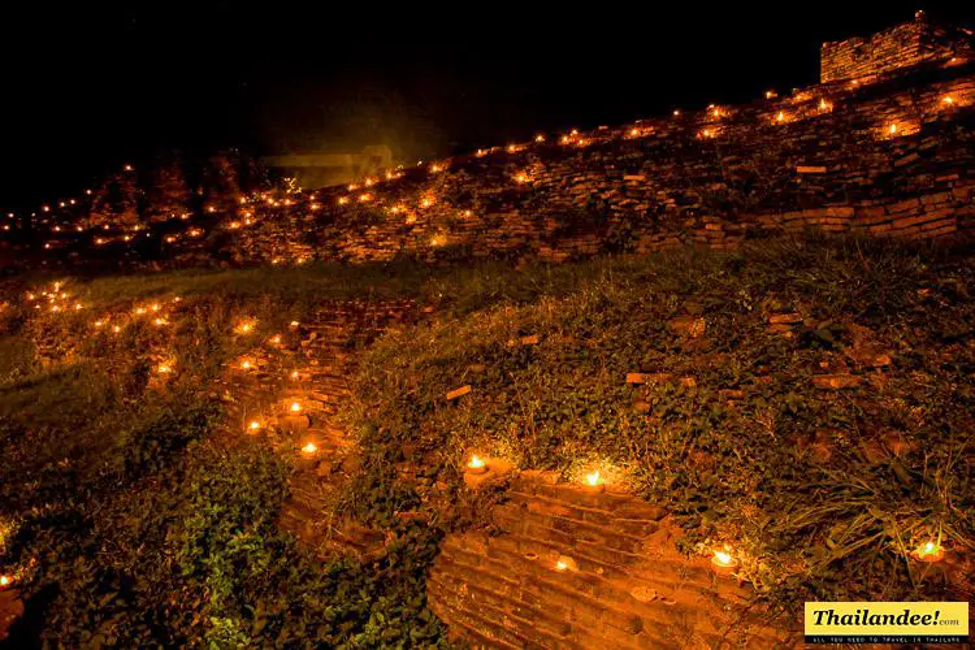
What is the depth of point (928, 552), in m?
2.49
